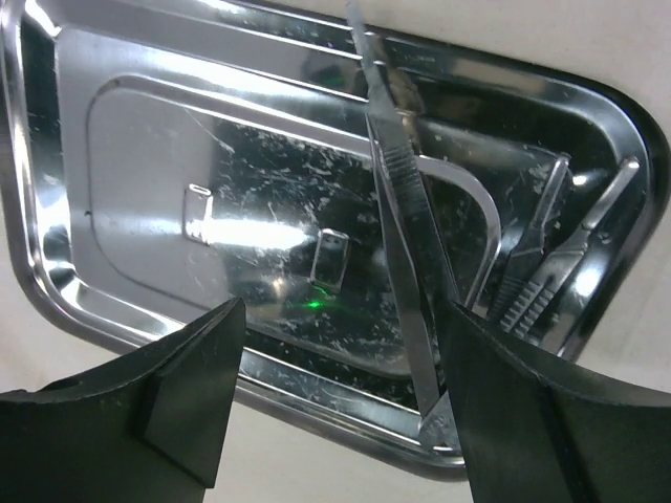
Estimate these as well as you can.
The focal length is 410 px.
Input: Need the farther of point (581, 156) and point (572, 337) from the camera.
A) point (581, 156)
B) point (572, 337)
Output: B)
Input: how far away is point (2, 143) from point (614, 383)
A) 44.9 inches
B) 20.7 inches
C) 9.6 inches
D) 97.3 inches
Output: C)
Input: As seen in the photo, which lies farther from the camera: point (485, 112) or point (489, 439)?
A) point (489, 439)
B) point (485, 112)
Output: B)
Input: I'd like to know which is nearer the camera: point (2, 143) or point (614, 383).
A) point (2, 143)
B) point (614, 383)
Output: B)
